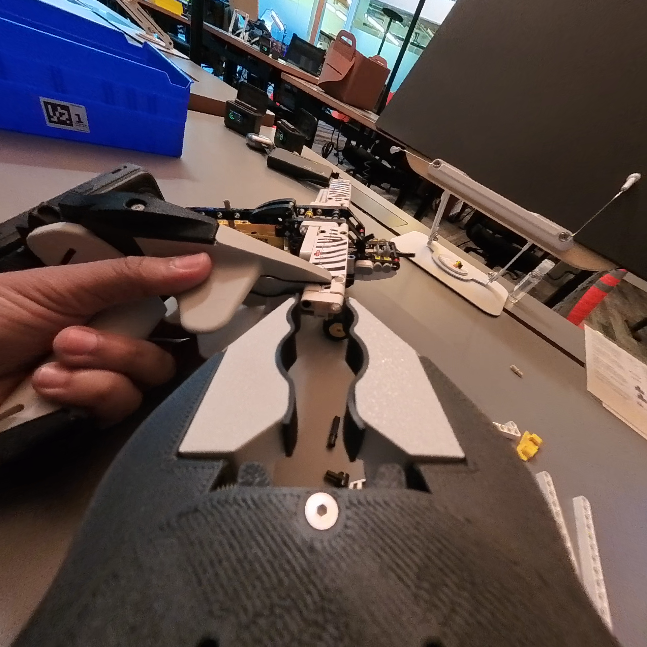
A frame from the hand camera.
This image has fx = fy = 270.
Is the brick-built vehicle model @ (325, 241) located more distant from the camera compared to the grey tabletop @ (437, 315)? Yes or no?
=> No.
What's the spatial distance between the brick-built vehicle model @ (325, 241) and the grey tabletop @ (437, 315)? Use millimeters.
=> Approximately 244 millimeters.
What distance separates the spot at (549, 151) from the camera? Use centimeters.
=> Approximately 34.4 centimeters.
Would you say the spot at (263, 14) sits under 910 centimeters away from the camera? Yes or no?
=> Yes.
